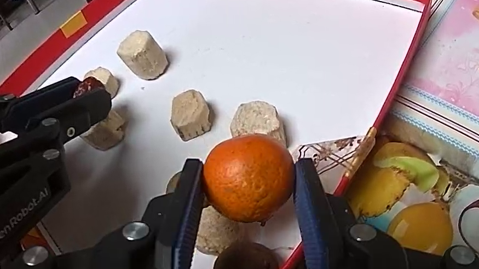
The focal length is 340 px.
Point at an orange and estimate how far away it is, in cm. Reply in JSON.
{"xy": [248, 172], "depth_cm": 10.6}
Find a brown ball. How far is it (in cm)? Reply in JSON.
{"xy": [245, 268], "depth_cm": 11.0}
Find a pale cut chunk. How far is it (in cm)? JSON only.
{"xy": [139, 51], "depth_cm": 20.5}
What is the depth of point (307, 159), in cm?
11.8
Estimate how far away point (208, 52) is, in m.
0.228
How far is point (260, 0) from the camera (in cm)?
25.6
